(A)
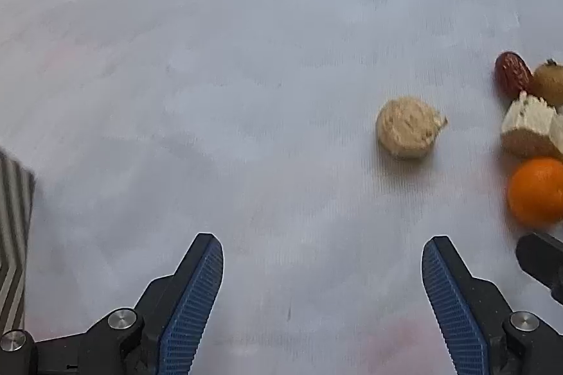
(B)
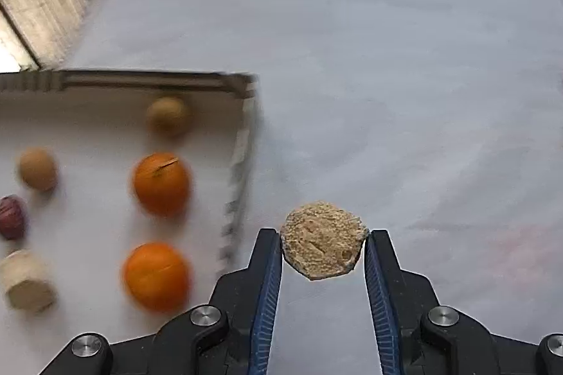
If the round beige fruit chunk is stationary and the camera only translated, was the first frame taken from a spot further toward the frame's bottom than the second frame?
yes

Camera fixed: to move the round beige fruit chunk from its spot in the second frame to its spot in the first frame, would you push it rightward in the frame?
yes

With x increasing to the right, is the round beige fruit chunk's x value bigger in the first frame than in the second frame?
yes

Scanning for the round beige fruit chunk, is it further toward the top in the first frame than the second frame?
yes

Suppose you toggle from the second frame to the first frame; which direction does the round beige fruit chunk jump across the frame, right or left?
right

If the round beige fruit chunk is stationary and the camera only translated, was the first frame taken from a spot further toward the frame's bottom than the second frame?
yes

